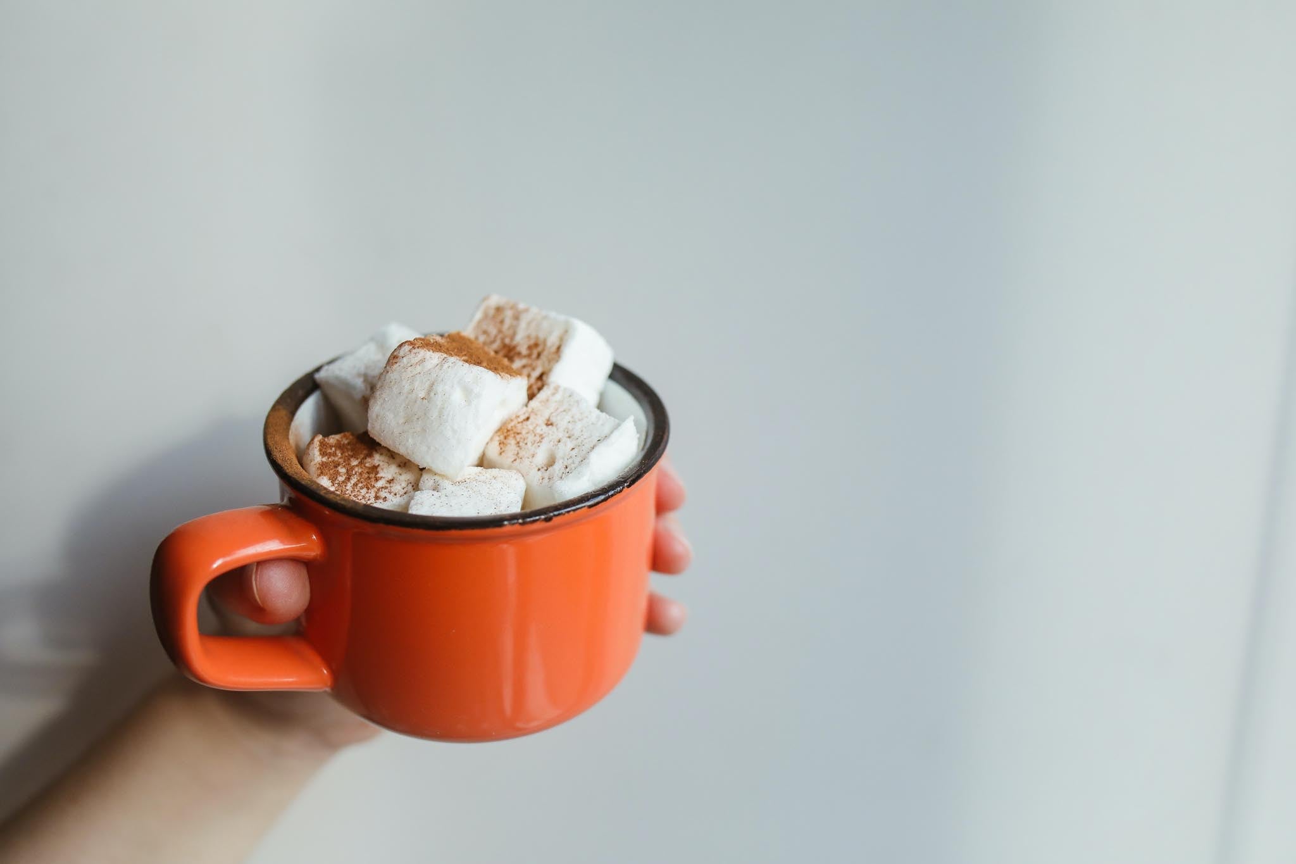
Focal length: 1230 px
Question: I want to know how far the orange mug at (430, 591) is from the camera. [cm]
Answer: 27.2 centimeters

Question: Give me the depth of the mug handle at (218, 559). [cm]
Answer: 25.9 centimeters

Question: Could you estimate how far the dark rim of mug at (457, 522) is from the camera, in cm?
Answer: 26.1 centimeters

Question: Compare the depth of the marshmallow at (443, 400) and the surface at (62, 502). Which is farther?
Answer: the surface at (62, 502)

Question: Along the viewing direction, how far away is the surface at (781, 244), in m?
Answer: 0.413 meters

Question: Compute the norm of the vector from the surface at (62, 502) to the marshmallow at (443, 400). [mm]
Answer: 167 millimeters

